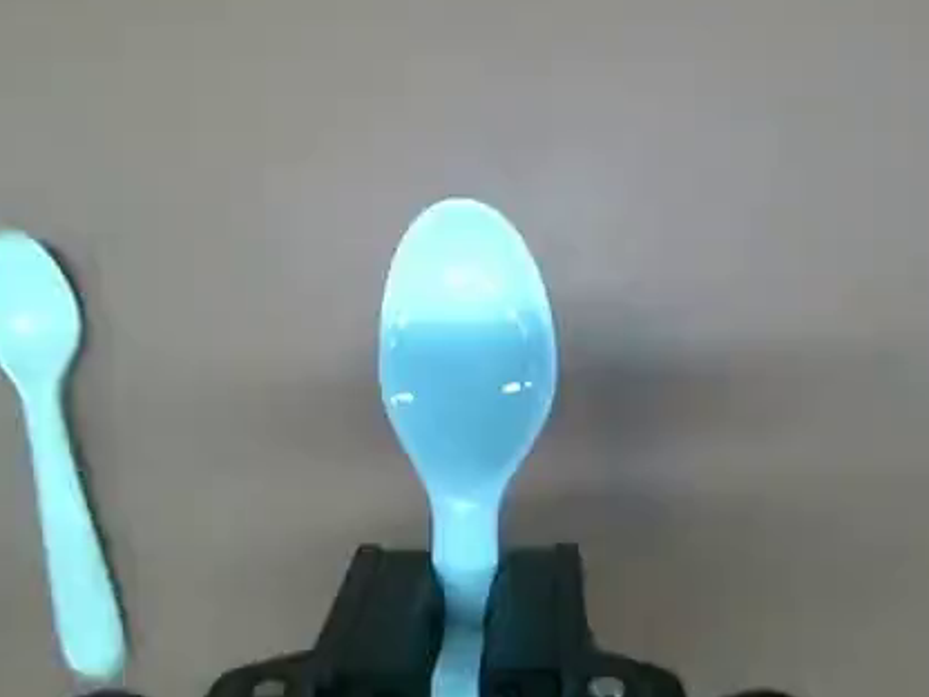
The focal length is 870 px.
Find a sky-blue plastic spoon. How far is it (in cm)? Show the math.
Location: (32, 322)
Endpoints: (17, 233), (91, 678)
Apparent size = sqrt((91 - 17)^2 + (678 - 233)^2) = 451 px
Physical size: about 16.0 cm
Distance = focal length * physical size / apparent size = 870 * 16.0 / 451 = 30.9 cm
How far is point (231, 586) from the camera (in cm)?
30.7
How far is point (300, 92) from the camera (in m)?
0.30
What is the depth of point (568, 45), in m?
0.30
